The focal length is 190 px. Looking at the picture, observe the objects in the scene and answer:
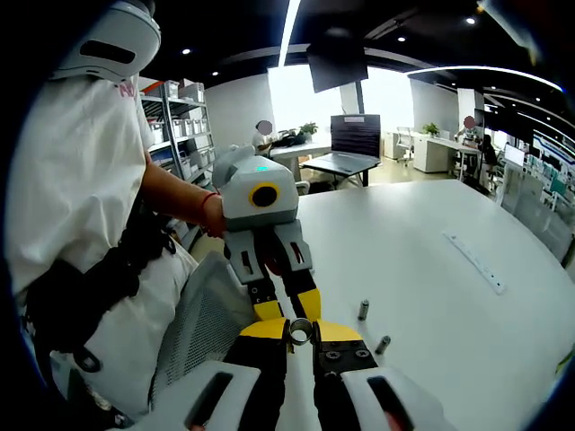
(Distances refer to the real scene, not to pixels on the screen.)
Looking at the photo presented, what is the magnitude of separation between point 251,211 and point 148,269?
14.5 cm

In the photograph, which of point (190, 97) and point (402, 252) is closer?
point (402, 252)

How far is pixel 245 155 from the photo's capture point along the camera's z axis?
179 millimetres

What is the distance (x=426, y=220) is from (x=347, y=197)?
0.343 m

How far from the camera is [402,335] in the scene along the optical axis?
27.7 cm

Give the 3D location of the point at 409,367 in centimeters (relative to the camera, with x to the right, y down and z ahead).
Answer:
(19.4, 23.5, 21.9)

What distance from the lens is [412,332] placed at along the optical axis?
10.79 inches

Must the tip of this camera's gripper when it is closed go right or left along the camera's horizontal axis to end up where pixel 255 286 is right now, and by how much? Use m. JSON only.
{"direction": "left", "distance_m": 0.038}

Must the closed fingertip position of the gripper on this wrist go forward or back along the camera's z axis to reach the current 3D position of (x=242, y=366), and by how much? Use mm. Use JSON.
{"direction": "back", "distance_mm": 69}

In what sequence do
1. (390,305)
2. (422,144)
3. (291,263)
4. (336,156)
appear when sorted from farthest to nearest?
(422,144) > (336,156) > (390,305) > (291,263)

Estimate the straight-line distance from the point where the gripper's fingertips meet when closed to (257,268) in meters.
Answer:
0.062

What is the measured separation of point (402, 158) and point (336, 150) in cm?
374.2

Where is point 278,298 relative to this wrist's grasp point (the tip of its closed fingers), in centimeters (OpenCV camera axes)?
(-4.1, 8.9, 27.5)

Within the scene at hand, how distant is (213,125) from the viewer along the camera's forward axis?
3550 millimetres

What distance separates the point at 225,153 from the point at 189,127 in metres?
2.519

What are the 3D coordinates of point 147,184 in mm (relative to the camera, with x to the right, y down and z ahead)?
(-251, -78, 246)

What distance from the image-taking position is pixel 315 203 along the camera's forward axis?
77.0cm

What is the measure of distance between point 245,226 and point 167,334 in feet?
0.657

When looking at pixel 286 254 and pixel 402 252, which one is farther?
pixel 402 252

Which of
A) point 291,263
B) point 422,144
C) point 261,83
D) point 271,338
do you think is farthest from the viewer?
point 261,83

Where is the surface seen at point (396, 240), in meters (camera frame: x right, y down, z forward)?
(0.298, 0.029, 0.508)

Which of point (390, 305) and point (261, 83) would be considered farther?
point (261, 83)

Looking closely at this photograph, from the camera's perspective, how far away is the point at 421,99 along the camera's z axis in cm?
329.3

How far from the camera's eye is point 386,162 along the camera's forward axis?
376.6 cm

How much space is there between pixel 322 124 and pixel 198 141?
267.4cm

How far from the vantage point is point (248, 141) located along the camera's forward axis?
151.37 inches

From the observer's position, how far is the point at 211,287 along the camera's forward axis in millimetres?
324
